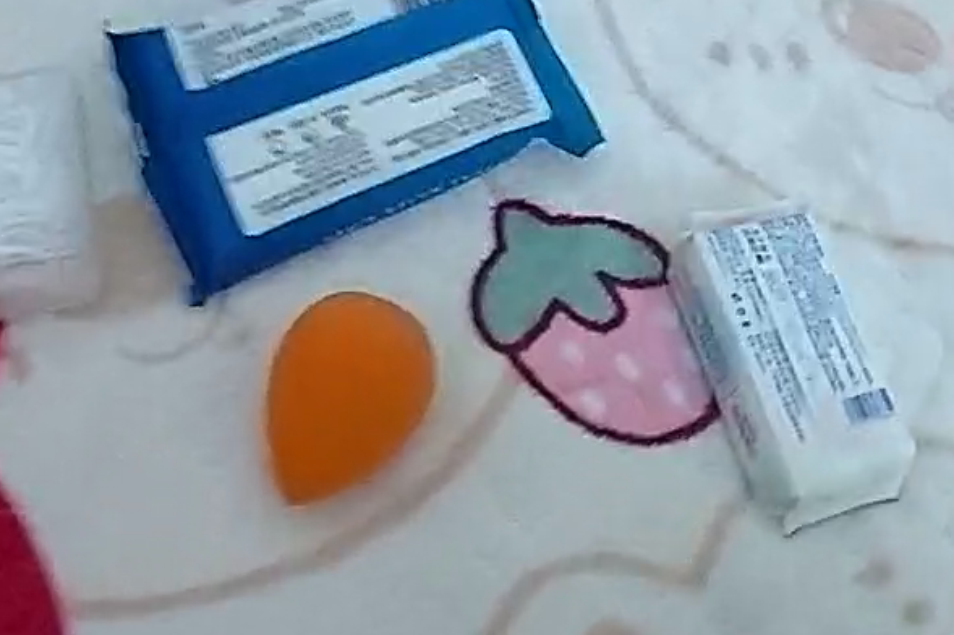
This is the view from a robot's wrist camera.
Does the orange egg-shaped sponge measure over 2 cm across? Yes or no?
Yes
Relative to the photo, should the orange egg-shaped sponge be pushed down or up so it arrives at the blue wipes pack?
Up
Please say which way the blue wipes pack must be moved horizontally for it to be centred in this photo.
Right
